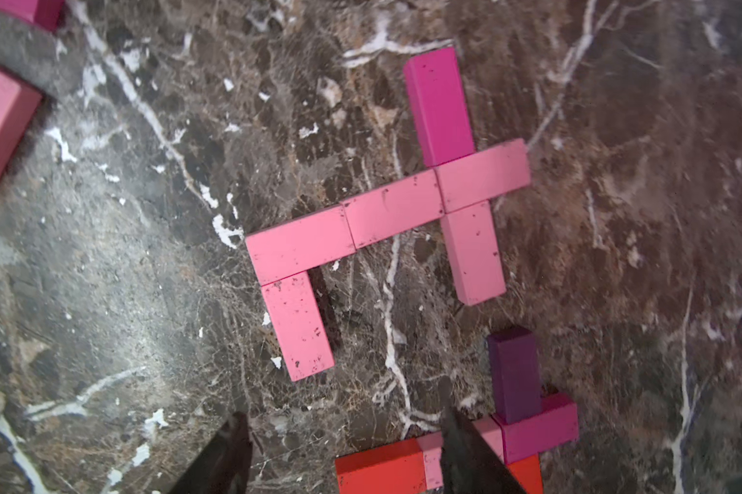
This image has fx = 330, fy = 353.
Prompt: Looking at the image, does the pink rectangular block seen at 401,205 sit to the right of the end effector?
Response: Yes

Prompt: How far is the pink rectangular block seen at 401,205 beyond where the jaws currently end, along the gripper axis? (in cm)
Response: 12.6 cm

